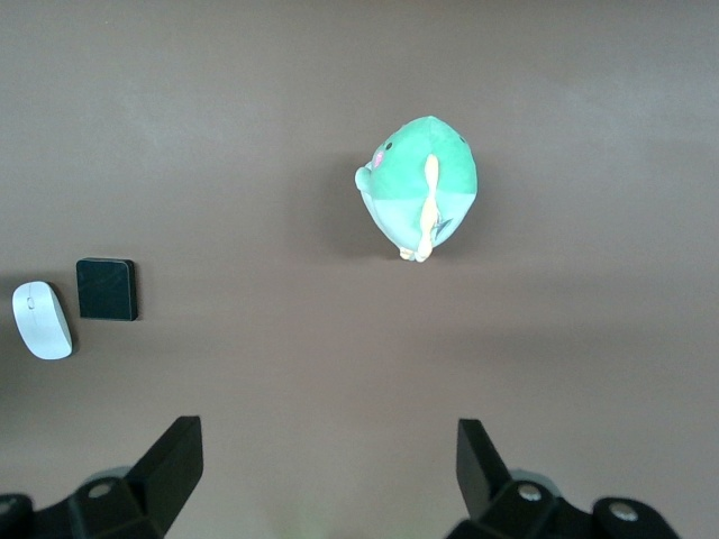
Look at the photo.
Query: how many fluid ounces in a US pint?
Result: 16 fl oz
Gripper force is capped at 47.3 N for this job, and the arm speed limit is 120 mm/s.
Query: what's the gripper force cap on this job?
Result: 47.3 N
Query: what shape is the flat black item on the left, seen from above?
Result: Roughly square, rounded corners
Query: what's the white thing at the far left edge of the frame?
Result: It's a white computer mouse.
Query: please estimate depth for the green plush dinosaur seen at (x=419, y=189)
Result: Estimated at 15.3 inches.
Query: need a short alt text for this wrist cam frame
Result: A plush toy and two small items lie on a plain grayish surface in front of black gripper fingers.
